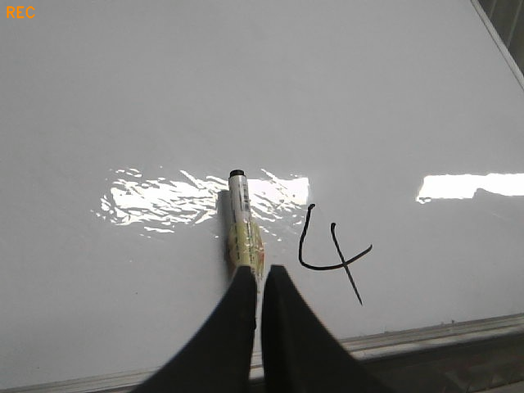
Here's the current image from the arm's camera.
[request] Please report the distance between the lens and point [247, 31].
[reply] ~45.8 centimetres.
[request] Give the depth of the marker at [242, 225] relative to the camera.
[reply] ~32.7 centimetres.
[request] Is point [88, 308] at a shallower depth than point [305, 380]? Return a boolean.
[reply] False
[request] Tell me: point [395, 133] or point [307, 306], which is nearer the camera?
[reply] Point [307, 306].
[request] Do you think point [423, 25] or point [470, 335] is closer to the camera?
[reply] Point [470, 335].
